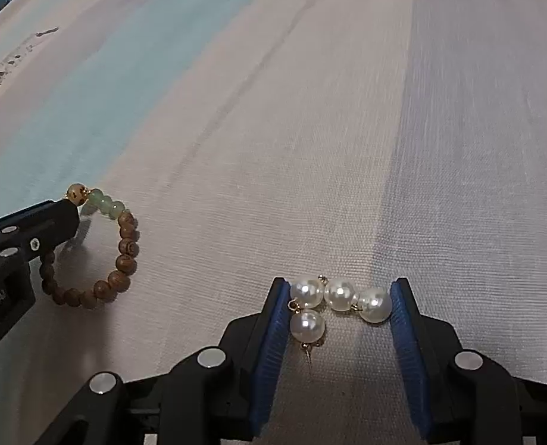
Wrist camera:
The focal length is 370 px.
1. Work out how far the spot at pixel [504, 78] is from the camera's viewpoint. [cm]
17.6 centimeters
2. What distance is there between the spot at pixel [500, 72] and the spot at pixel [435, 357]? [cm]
19.2 centimeters
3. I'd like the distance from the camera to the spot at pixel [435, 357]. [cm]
7.5 centimeters
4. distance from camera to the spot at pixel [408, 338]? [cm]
8.8 centimeters
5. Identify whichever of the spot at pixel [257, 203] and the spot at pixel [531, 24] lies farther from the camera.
the spot at pixel [531, 24]
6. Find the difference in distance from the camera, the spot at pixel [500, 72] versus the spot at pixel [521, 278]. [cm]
6.4 centimeters
